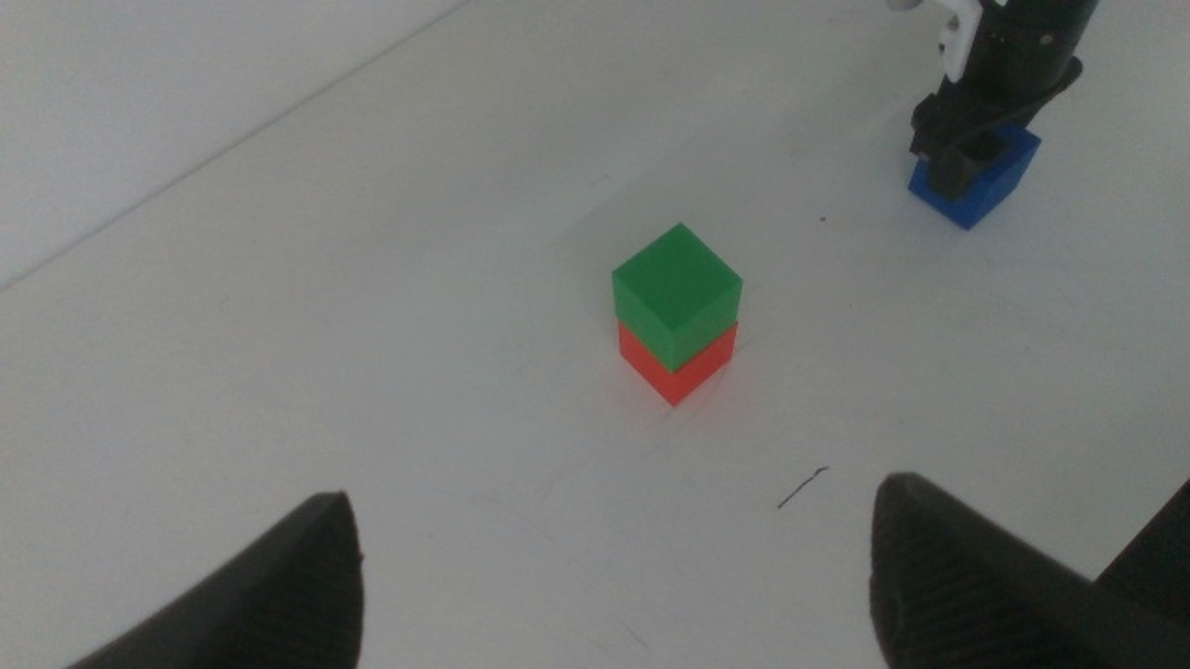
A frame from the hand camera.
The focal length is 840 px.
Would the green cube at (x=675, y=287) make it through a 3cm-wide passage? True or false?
False.

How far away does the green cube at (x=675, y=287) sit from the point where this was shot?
About 0.43m.

